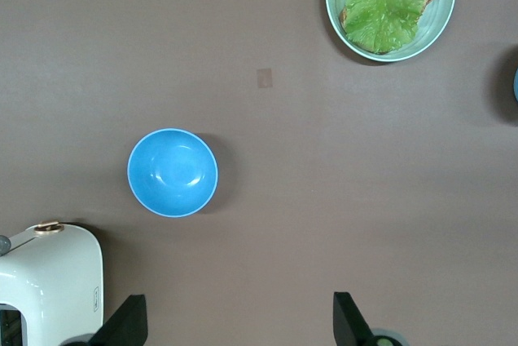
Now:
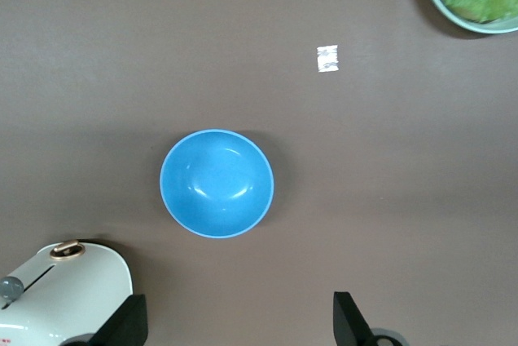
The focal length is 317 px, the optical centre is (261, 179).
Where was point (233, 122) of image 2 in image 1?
[190, 126]
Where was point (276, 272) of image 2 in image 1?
[226, 254]
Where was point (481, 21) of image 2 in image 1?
[376, 52]
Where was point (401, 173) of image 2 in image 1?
[327, 170]
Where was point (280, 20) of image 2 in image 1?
[226, 49]
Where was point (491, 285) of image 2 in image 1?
[409, 268]
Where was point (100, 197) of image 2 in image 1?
[80, 186]
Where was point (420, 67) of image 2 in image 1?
[337, 86]
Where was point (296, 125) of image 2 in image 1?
[240, 129]
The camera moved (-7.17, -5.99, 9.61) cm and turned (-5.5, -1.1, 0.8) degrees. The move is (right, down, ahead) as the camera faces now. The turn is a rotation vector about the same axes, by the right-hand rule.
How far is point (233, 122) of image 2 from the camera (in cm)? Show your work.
In image 1: (190, 126)
Lens distortion: small
Without the rotation = (190, 126) rotated by (5.5, 1.1, -0.8) degrees = (194, 95)
Disparity in x = 194 - 233 = -39 px
Pixels from centre = 194 - 261 = -67 px
Depth = (focal length · move right - pixels from centre · move ahead) / disparity = (317 · (-7.17) - (-67) · 9.61) / (-39) = (-2272.89 - (-643.87)) / (-39) = -1629.02 / (-39) = 41.8 cm
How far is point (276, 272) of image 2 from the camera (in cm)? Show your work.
In image 1: (226, 254)
Lens distortion: small
Without the rotation = (226, 254) rotated by (5.5, 1.1, -0.8) degrees = (234, 223)
Disparity in y = 223 - 272 = -49 px
Pixels from centre = 223 - 179 = 44 px
Depth = (focal length · move down - pixels from centre · move ahead) / disparity = (317 · (-5.99) - 44 · 9.61) / (-49) = (-1898.83 - 422.84) / (-49) = -2321.67 / (-49) = 47.4 cm
